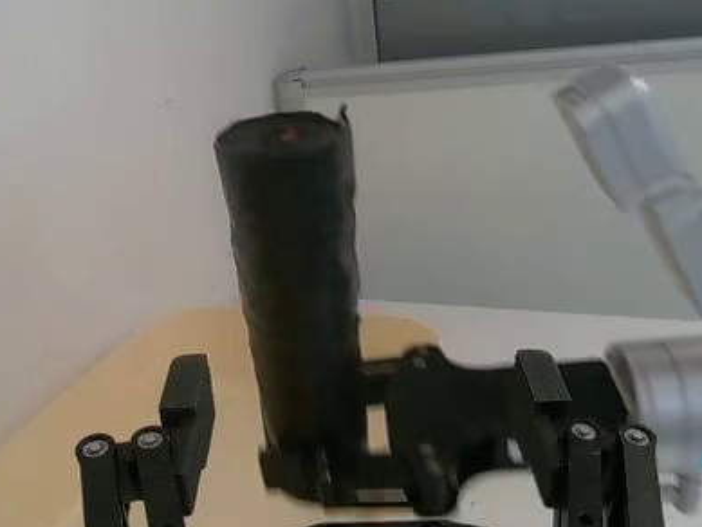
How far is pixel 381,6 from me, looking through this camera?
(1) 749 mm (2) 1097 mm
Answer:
(2)
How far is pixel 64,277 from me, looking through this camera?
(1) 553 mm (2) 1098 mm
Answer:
(1)
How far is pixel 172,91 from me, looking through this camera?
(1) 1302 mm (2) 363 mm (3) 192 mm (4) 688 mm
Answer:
(4)
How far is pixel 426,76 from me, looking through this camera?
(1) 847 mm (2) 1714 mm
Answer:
(1)
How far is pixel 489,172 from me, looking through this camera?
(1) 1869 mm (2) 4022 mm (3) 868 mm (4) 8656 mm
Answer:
(3)
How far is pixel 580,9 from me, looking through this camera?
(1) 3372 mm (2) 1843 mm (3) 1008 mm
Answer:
(3)
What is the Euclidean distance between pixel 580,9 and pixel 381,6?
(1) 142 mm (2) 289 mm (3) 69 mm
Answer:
(2)
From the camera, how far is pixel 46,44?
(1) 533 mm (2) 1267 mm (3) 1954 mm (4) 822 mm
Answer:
(1)
